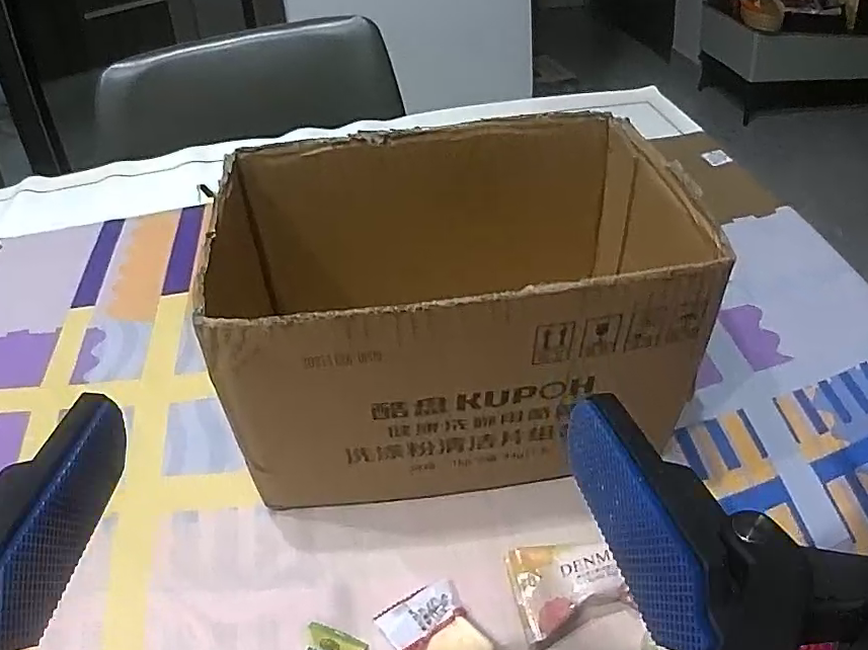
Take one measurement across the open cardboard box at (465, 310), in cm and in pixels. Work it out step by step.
True size: about 20.9 cm
Edge pixels: (445, 125), (485, 490)
Size in the image = sqrt((485 - 445)^2 + (490 - 125)^2) = 367 px
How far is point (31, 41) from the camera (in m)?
3.217
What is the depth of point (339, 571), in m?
0.298
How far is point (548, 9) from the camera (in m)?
3.431
